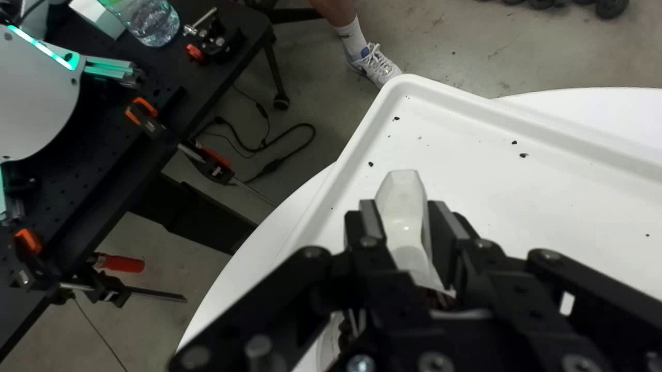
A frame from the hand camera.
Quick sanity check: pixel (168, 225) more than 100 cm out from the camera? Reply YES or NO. NO
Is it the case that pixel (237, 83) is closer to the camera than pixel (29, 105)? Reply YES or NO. NO
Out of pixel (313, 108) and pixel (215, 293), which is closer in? pixel (215, 293)
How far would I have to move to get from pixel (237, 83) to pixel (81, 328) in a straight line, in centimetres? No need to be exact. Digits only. 117
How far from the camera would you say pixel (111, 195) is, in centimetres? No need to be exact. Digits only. 44
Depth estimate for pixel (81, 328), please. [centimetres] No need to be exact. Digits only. 149
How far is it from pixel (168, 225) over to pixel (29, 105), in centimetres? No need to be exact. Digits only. 25
